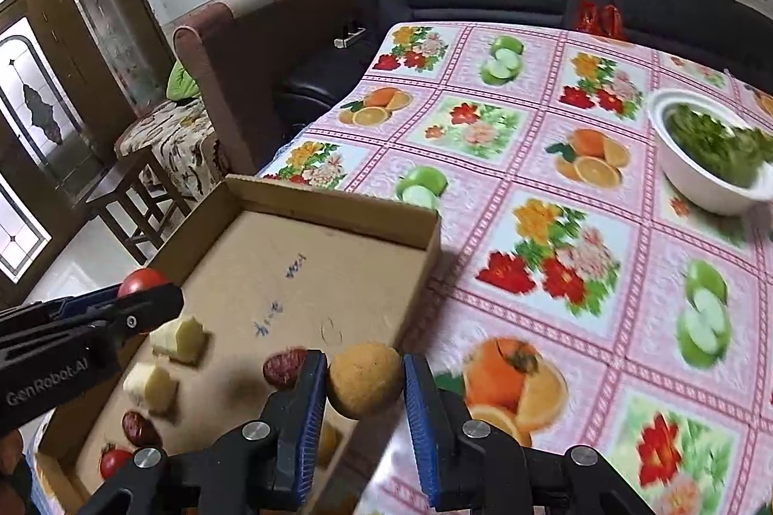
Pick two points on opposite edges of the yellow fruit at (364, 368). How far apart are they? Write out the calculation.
Actual span ≈ 2.3 cm
Edge pixels: (362, 343), (369, 414)
Apparent span = √((369 − 362)² + (414 − 343)²) = 71 px
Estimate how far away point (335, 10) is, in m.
1.30
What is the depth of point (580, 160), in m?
0.28
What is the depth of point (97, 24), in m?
1.80
